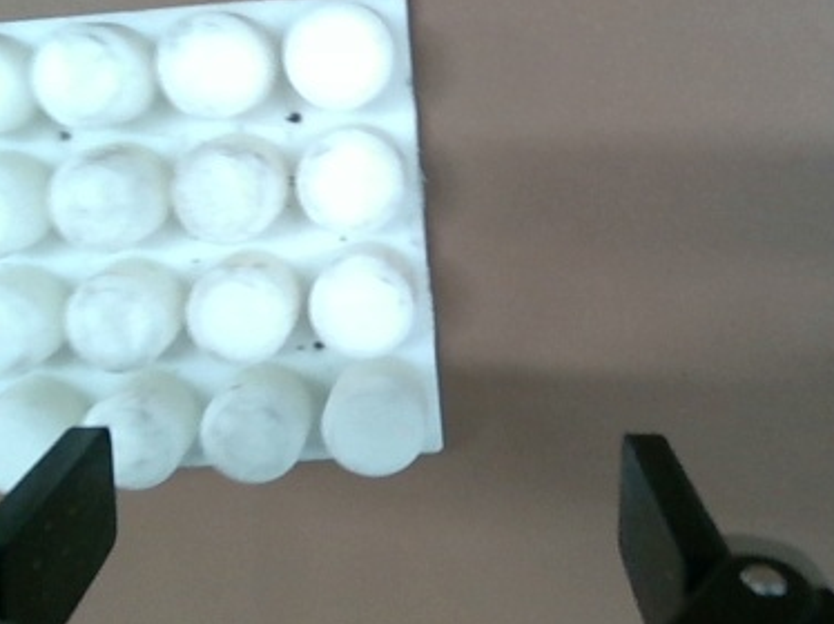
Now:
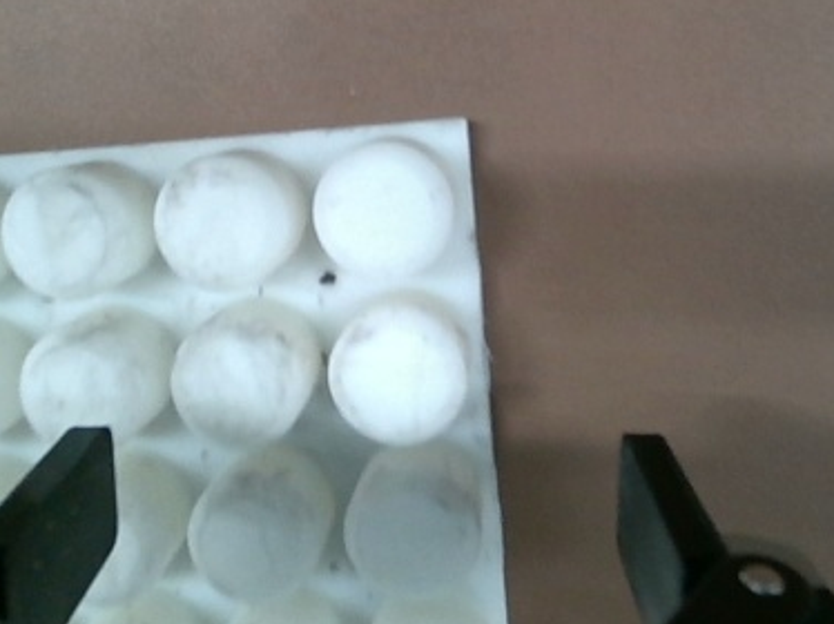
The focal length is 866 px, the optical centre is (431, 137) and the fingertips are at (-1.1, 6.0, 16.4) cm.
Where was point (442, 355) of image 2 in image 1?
[385, 166]
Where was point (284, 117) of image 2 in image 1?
out of view
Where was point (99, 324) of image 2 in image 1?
[113, 150]
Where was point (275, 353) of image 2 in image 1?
[255, 167]
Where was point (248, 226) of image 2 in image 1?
[233, 69]
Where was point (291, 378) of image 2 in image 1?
[267, 187]
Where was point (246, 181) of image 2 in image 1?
[231, 32]
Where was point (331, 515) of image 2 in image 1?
[298, 300]
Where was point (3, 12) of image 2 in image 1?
out of view
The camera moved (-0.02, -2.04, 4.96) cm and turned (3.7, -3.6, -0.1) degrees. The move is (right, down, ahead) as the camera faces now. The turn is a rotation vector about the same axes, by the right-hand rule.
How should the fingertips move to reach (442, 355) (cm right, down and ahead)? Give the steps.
Same point in image 1: (385, 166)
Lens distortion: small
Corrected for the turn = (385, 166) rotated by (-3.7, 3.6, 0.1) degrees = (439, 222)
Parallax in y = 222 - 355 = -133 px
Pixels from centre = 222 - 137 = 85 px
Depth = (focal length * move down - pixels from centre * move ahead) / parallax = (866 * (-2.04) - 85 * 4.96) / (-133) = (-1766.64 - 421.6) / (-133) = -2188.24 / (-133) = 16.5 cm
Right of the camera = (x - centre x) * depth / focal length = (442 - 431) * 16.5 / 866 = 0.2 cm
Down from the camera = (y - centre y) * depth / focal length = (355 - 137) * 16.5 / 866 = 4.2 cm
From the fingertips = (right, down, depth) - fingertips = (0.2, 4.2, 16.5) - (-1.1, 6.0, 16.4) = (1.3, -1.8, 0.1) cm
Between the fingers? maybe
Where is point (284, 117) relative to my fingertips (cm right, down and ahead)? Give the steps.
Same point in image 1: out of view, so can't triangulate
Depth by eye ~ 18.7 cm
Right of the camera = (x - centre x) * depth / focal length = (284 - 431) * 18.7 / 866 = -3.2 cm
Down from the camera = (y - centre y) * depth / focal length = (117 - 137) * 18.7 / 866 = -0.4 cm
From the fingertips = (right, down, depth) - fingertips = (-3.2, -0.4, 18.7) - (-1.1, 6.0, 16.4) = (-2.1, -6.4, 2.3) cm
Between the fingers? no
